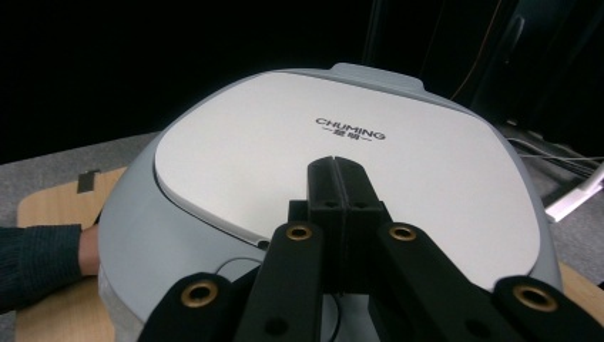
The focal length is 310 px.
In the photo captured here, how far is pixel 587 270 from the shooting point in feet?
3.815

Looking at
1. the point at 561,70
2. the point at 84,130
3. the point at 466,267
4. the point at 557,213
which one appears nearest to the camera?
the point at 466,267

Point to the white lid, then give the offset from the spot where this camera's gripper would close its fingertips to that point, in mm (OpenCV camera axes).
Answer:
(285, 150), offset (-16, -16, 39)

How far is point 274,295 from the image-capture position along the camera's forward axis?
2.14 inches

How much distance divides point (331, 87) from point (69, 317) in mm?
354

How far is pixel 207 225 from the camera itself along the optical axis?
0.112 metres

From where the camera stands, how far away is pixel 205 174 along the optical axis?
0.133 m

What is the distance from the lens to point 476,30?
1.258 m

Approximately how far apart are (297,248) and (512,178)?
0.428 feet

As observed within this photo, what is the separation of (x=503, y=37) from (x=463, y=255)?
4.984 ft

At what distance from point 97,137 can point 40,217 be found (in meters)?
0.984

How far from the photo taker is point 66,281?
1.054 feet

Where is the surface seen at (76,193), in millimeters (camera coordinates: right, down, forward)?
(-337, 34, 460)

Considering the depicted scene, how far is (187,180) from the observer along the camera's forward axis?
129 mm

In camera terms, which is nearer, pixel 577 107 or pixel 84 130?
pixel 84 130

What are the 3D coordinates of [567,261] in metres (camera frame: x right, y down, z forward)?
(1.029, 0.352, 1.188)

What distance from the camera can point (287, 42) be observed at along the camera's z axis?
4.757ft

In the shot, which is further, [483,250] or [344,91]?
[344,91]
